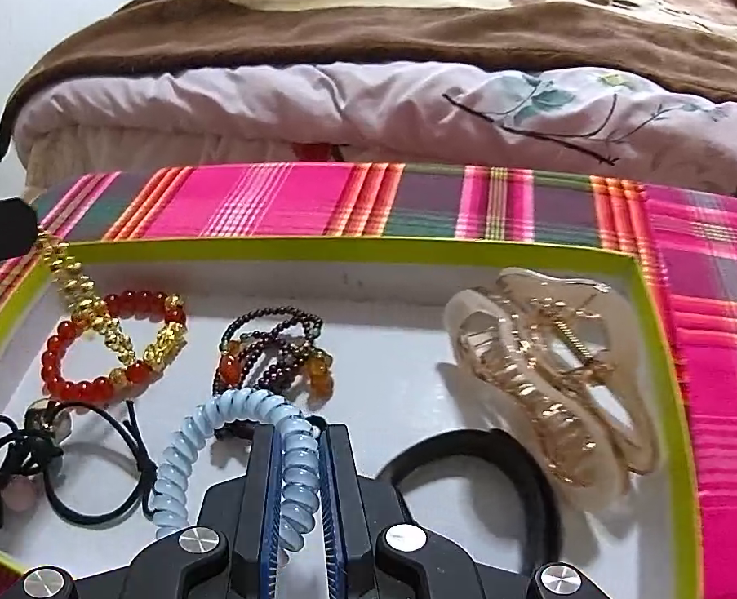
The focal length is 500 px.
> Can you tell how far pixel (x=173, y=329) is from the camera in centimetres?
20.6 cm
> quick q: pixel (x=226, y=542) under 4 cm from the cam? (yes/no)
no
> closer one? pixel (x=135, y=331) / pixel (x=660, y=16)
pixel (x=135, y=331)
